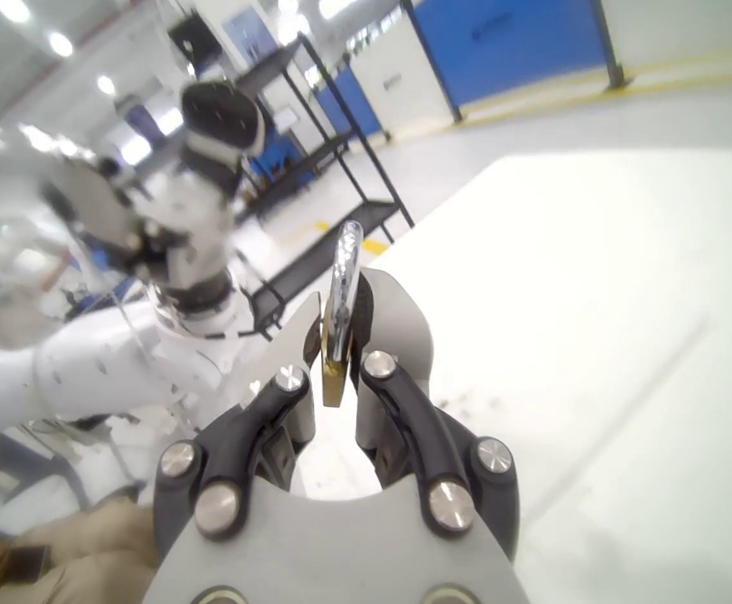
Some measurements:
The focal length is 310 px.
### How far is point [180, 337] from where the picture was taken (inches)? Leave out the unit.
10.6

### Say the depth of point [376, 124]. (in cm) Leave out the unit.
366.0

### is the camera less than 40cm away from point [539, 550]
Yep.

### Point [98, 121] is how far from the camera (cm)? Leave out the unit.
454.9

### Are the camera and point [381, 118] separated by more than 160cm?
Yep.

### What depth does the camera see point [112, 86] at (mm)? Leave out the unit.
4329

